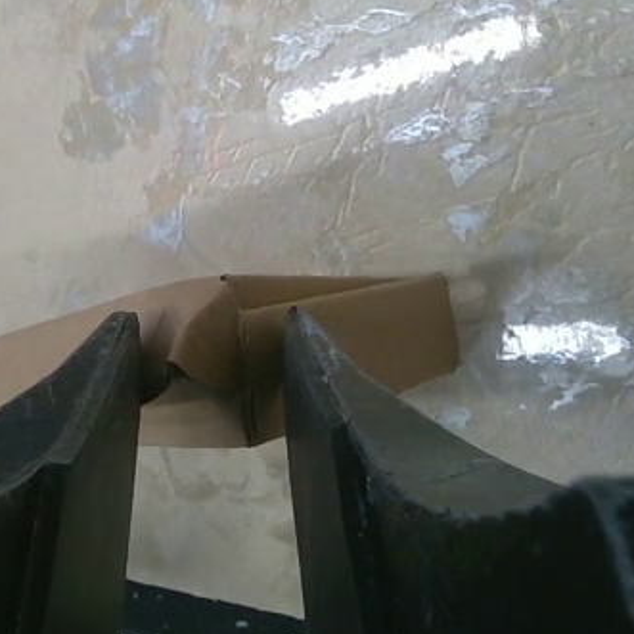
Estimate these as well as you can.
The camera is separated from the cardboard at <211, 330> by fourteen centimetres.
